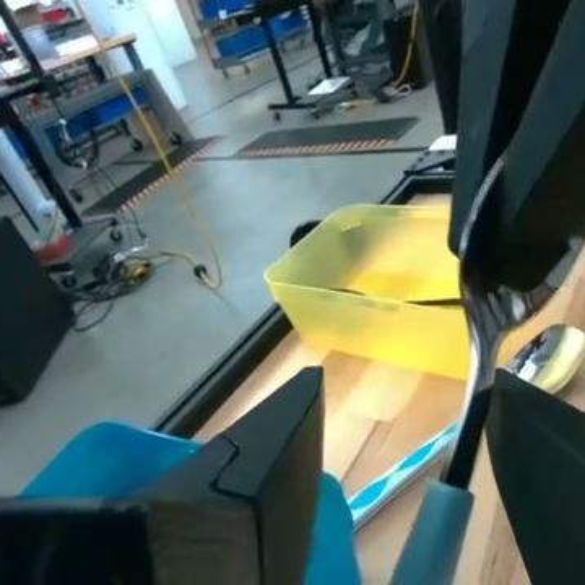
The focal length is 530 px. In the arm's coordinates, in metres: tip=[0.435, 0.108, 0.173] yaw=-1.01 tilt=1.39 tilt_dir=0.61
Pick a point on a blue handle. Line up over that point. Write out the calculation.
Blue handle: pixel (446, 519)
Where the gripper would land: below the image
Error right in the image ≈ 0.003 m
Error up in the image ≈ -0.030 m (measured in the arm's xy plane; from this camera angle, the point appears above the landing spot)
Image right, in the arm's axes = (cos(yaw), sin(yaw)) = (cos(-1.01), sin(-1.01)) = (0.532, -0.847)
Image up, in the arm's axes = (-sin(yaw), cos(yaw)) = (0.847, 0.532)
Move = error right × image right + error up × image up = 0.003 × (0.532, -0.847) + (-0.030) × (0.847, 0.532) = (-0.024, -0.019) m
Goal = tip + move = (0.435, 0.108) + (-0.024, -0.019) = (0.411, 0.089) m
Length of the move = √((-0.024)² + (-0.019)²) = 0.031 m
Lined up already (within 0.02 m)? 0.031 ≥ 0.02, so no
